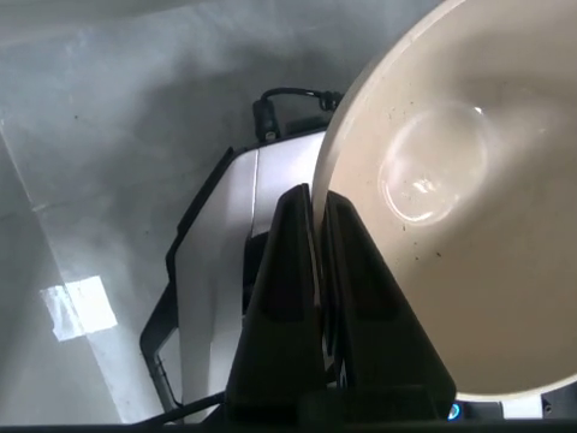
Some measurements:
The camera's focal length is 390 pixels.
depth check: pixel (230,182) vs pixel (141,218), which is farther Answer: pixel (141,218)
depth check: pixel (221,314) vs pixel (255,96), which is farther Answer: pixel (255,96)
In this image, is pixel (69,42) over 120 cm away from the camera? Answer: nope
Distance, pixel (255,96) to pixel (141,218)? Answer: ~28.3 cm
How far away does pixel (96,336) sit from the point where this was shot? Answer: ~73.4 cm
